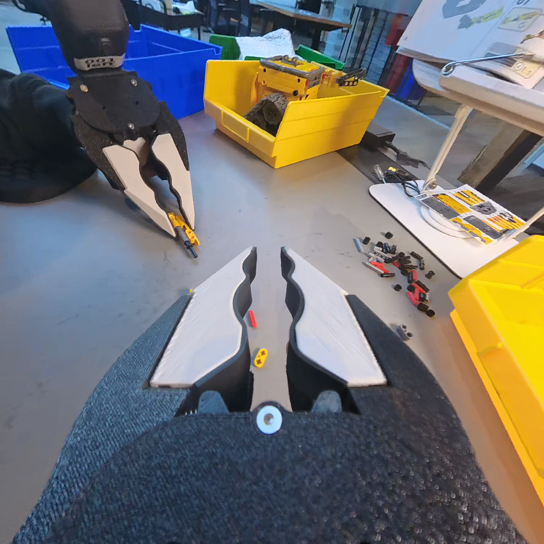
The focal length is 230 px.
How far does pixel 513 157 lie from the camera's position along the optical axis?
1417mm

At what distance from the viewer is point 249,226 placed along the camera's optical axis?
296 millimetres

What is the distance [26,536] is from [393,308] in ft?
0.88

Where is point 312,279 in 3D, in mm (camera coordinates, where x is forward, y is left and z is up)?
(105, -19, -3)

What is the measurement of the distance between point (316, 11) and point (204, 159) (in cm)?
626.0

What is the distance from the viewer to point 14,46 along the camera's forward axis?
36.0 cm

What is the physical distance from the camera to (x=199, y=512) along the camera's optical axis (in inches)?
1.55

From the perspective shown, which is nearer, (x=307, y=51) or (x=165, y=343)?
(x=165, y=343)

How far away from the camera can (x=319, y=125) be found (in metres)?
0.39

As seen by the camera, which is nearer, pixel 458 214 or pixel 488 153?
pixel 458 214

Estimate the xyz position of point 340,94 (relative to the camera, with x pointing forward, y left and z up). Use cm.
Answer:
(47.7, -14.3, 37.1)

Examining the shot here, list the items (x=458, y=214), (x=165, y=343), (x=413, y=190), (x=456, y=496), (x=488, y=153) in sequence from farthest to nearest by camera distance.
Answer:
(x=488, y=153), (x=413, y=190), (x=458, y=214), (x=165, y=343), (x=456, y=496)

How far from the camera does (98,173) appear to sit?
0.32 m

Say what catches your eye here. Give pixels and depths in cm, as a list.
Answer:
- yellow bin (294, 132): 36.2 cm
- blue bin (165, 59): 37.9 cm
- small red pin (252, 318): 20.9 cm
- white stand (427, 223): 34.9 cm
- small yellow link (260, 357): 18.8 cm

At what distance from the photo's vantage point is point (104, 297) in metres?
0.21

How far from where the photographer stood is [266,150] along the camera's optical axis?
0.37 metres

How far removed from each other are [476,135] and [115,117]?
172.52 inches

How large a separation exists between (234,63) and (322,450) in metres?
0.57
